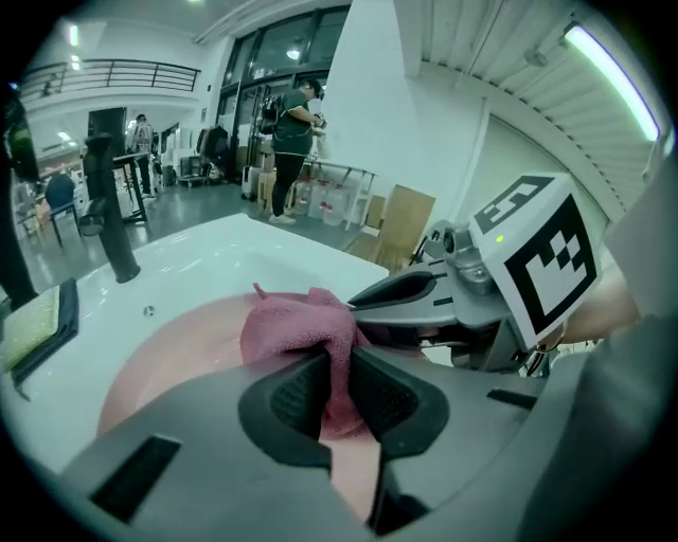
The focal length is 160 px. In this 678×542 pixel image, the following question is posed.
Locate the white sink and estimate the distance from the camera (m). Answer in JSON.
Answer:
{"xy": [221, 249], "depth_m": 0.260}

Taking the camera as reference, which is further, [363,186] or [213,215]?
[363,186]

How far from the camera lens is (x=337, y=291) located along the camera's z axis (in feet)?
0.821

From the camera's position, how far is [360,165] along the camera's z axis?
2.196 m

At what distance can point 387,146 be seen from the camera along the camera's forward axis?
196.5 centimetres

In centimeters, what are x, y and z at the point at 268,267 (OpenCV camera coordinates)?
(-11.5, -0.1, 26.1)

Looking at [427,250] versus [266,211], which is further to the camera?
[266,211]

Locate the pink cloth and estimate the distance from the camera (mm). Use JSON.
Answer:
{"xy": [301, 328], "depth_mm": 93}

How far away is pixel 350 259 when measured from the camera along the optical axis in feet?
1.076

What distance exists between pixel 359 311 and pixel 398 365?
71 mm

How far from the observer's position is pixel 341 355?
0.300 feet

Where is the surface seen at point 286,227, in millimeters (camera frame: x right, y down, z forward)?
(-564, -462, 1740)

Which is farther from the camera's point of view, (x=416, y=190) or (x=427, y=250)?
(x=416, y=190)

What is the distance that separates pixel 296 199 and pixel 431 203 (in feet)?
6.565

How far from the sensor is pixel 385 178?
7.152ft

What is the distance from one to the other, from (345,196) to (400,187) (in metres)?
0.866

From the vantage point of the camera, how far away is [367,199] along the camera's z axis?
2.300 metres

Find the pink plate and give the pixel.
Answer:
(159, 364)

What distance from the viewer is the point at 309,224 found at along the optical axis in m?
1.960

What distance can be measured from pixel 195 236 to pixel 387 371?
38.1 centimetres
